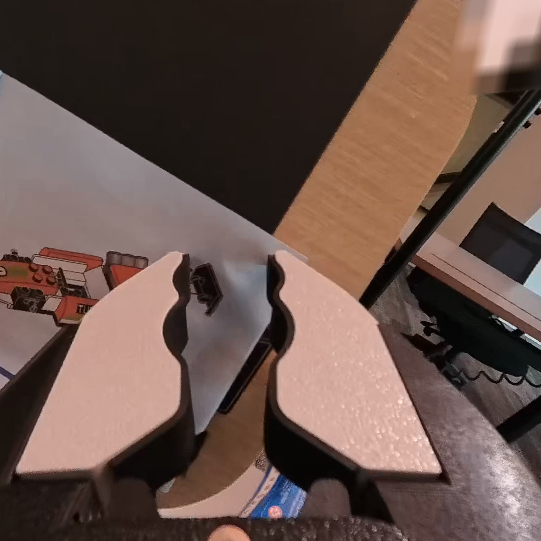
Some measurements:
Along the viewing axis, the spot at <69, 322> lies beyond the spot at <170, 267> by 21 millimetres.
Along the viewing axis, the spot at <481, 235> lies beyond the spot at <43, 402> by 2217 millimetres.
Along the viewing axis, the spot at <168, 145> lies beyond the spot at <125, 425> by 72 millimetres.
The distance between the lens and the spot at <215, 421> is 144 millimetres.
distance from the spot at <481, 235> to the spot at <69, 322> is roughly 2478 millimetres
